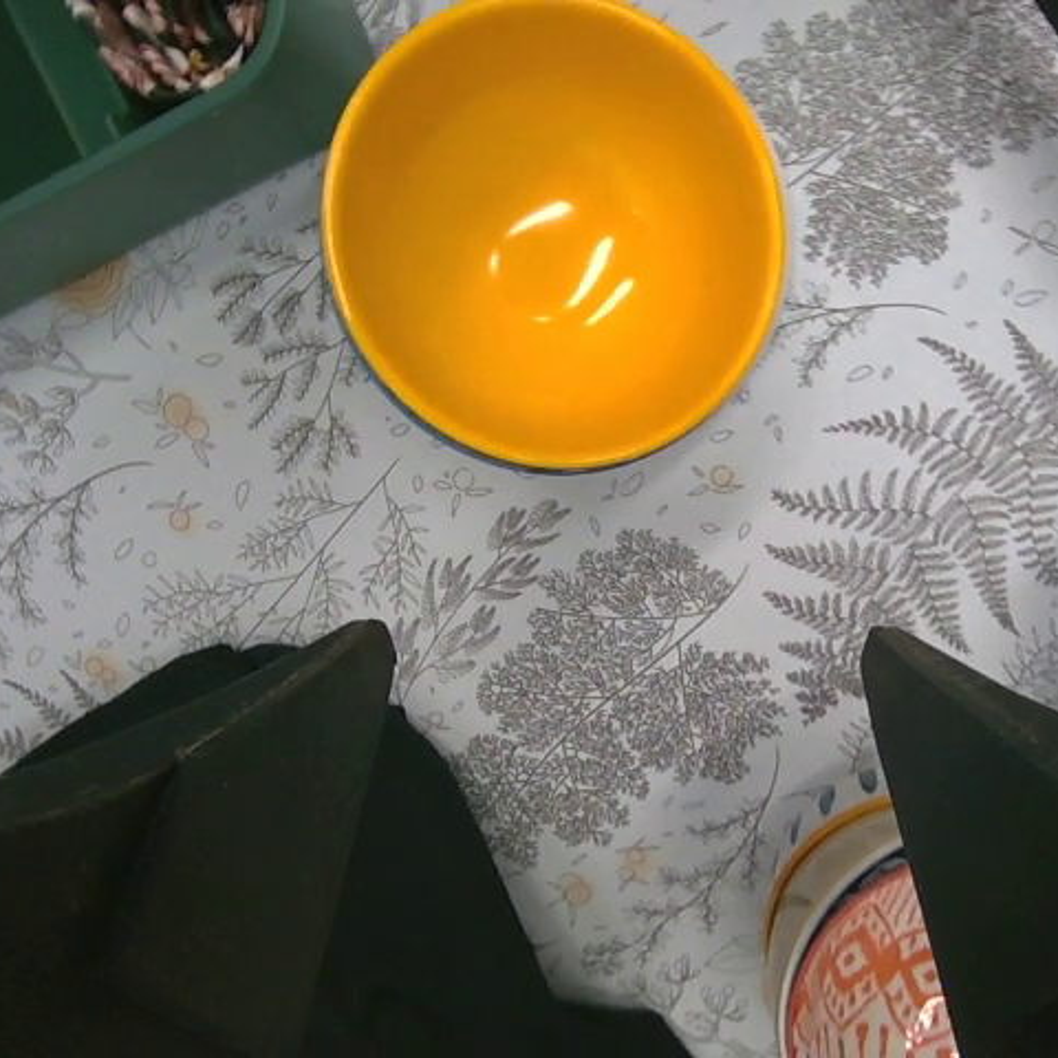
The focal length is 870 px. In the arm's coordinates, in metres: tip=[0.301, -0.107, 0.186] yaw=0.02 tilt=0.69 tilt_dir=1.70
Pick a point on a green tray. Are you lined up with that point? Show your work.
Green tray: pixel (60, 137)
Spot straight below the gripper: (674, 500)
Error right in the picture ≈ -0.217 m
Error up in the picture ≈ 0.128 m
Picture right, in the arm's axes = (cos(yaw), sin(yaw)) = (cos(0.02), sin(0.02)) = (1.000, 0.020)
Picture up, in the arm's axes = (-sin(yaw), cos(yaw)) = (-0.020, 1.000)
Move = error right * picture right + error up * picture up = -0.217 * (1.000, 0.020) + 0.128 * (-0.020, 1.000) = (-0.220, 0.124) m
Goal = tip + move = (0.301, -0.107) + (-0.220, 0.124) = (0.081, 0.017) m
Length of the move = sqrt((-0.220)^2 + 0.124^2) = 0.253 m
Lined up (within 0.02 m)? 0.253 >= 0.02, so no
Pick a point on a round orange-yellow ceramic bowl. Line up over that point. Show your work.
Round orange-yellow ceramic bowl: pixel (554, 225)
Spot straight below the gripper: (674, 500)
Error right in the picture ≈ -0.030 m
Error up in the picture ≈ 0.086 m
Picture right, in the arm's axes = (cos(yaw), sin(yaw)) = (cos(0.02), sin(0.02)) = (1.000, 0.020)
Picture up, in the arm's axes = (-sin(yaw), cos(yaw)) = (-0.020, 1.000)
Move = error right * picture right + error up * picture up = -0.030 * (1.000, 0.020) + 0.086 * (-0.020, 1.000) = (-0.032, 0.085) m
Goal = tip + move = (0.301, -0.107) + (-0.032, 0.085) = (0.269, -0.022) m
Length of the move = sqrt((-0.032)^2 + 0.085^2) = 0.091 m
Lined up before the move (within 0.02 m)? 0.091 >= 0.02, so no
